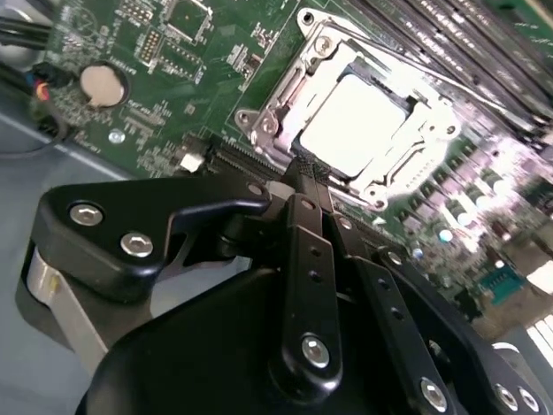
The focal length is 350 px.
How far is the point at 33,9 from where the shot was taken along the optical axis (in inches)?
6.61

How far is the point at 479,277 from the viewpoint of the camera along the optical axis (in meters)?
0.24

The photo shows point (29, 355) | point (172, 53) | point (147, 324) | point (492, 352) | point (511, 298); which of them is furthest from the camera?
point (29, 355)

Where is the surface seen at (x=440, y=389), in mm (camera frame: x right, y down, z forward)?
(31, 35, 66)

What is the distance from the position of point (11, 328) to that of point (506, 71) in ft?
1.20

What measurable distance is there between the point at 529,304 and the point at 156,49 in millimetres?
262

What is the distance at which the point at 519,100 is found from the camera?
0.568ft

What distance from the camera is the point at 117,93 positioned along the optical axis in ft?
0.56

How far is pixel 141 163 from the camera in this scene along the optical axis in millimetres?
196

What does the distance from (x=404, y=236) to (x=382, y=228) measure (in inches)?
0.64

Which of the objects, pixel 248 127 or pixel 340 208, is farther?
pixel 340 208

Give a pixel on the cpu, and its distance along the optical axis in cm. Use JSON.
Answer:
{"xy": [354, 126], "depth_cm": 17.5}

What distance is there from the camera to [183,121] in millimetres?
183

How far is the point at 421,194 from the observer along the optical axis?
20.6cm

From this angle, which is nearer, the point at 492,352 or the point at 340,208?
the point at 492,352

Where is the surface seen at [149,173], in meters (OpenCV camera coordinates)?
(-0.072, -0.019, 0.200)

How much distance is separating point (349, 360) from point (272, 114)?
13.0cm

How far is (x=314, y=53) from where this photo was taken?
0.16m
